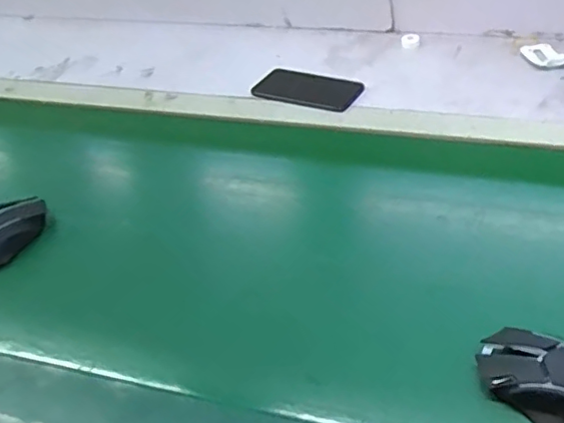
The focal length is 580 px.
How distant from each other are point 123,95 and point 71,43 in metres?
0.300

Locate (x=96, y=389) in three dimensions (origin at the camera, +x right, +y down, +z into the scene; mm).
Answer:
(-159, 160, 595)

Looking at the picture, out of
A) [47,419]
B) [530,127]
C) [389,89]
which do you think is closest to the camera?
[47,419]

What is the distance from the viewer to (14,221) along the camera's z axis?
752mm

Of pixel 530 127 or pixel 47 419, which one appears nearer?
pixel 47 419

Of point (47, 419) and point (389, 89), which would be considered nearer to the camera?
point (47, 419)

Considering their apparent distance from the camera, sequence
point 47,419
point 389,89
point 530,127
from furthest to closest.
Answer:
point 389,89, point 530,127, point 47,419

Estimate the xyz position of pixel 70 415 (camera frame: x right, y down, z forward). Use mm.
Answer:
(-180, 181, 596)

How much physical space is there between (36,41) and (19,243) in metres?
0.548

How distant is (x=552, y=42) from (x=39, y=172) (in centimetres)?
80.7

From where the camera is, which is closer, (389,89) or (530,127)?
(530,127)

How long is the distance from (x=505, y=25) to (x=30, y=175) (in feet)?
2.523

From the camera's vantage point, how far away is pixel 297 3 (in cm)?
105.8

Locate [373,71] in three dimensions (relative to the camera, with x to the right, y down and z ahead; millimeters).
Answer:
(149, -226, 908)

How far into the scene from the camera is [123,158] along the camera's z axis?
939 mm

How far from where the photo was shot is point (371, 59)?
93.6 cm

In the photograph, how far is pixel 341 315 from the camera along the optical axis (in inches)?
35.98

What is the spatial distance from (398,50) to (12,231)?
1.947 ft

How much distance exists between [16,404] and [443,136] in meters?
0.534

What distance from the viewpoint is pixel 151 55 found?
3.514 feet

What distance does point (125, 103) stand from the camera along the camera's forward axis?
3.122 ft

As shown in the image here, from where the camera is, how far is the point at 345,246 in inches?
35.27

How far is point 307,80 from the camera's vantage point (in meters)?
0.893
